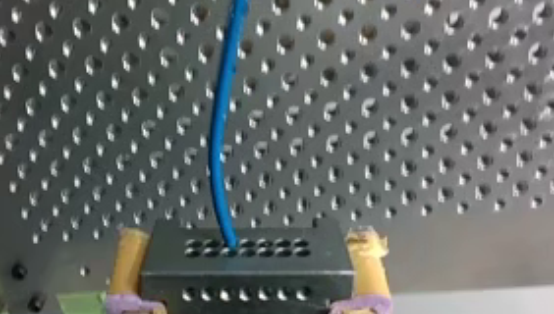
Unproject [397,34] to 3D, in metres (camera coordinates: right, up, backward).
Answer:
(0.059, 0.060, -0.294)

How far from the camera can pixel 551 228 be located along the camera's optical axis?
35.8 cm

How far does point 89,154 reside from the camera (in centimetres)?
33.3

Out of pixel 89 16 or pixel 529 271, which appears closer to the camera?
pixel 89 16

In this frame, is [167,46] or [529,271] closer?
[167,46]

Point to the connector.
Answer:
[240, 271]

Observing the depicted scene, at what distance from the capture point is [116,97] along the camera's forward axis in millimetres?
313

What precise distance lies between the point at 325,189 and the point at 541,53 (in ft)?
0.428

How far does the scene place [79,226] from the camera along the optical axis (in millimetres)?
362

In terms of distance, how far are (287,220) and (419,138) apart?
0.092 m

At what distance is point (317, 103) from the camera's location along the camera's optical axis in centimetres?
31.6

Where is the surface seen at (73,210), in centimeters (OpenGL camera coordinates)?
(-12.4, -3.3, -35.4)

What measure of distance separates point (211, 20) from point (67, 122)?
101mm

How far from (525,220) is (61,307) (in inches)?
11.93

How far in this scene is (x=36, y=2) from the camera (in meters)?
0.286

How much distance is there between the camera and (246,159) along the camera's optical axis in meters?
0.335

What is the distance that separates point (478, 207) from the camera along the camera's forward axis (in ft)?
1.147

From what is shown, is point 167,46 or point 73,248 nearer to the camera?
point 167,46
